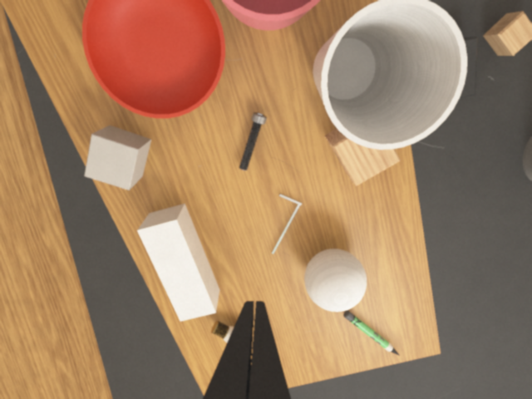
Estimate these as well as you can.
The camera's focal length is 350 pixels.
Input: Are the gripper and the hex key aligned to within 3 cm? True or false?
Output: False
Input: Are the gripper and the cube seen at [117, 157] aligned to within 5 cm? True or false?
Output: False
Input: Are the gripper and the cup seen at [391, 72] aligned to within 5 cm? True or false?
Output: False
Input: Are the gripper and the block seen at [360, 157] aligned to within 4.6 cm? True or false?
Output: False
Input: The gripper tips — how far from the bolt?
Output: Roughly 20.3 cm
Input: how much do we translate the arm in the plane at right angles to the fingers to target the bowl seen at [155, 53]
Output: 8.6 cm left and 6.1 cm up
